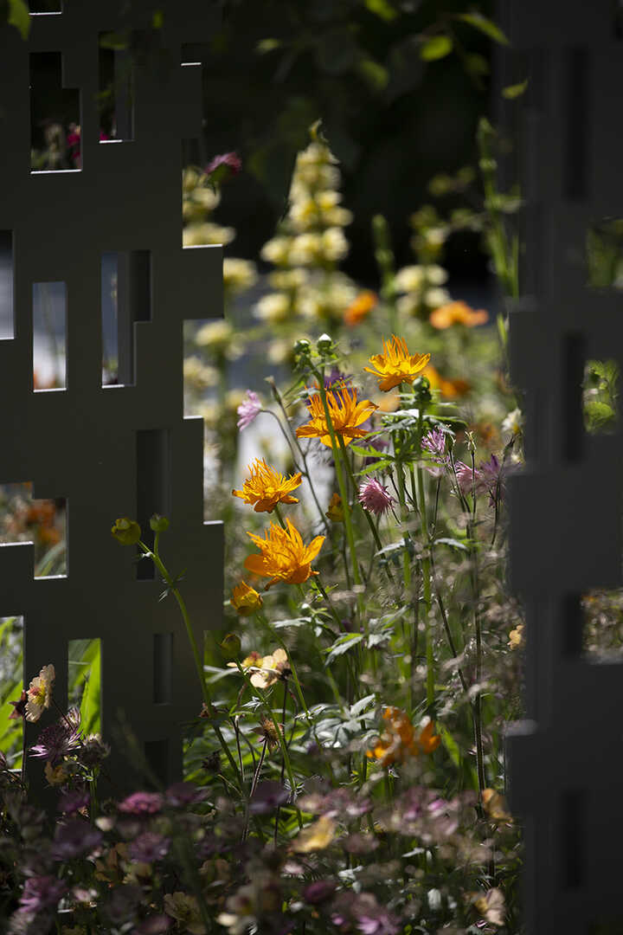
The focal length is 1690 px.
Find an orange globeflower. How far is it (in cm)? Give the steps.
Pixel: (283, 556)
Edges: (245, 559), (317, 552)
Size in pixels = √((317 - 245)² + (559 - 552)²) = 72 px
Physical size ≈ 5.1 cm
Depth = focal length × physical size / size in pixels = 1690 × 5.1 / 72 = 119.7 cm
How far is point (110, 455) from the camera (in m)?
1.257
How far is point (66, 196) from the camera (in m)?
1.232
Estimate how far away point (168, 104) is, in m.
1.238
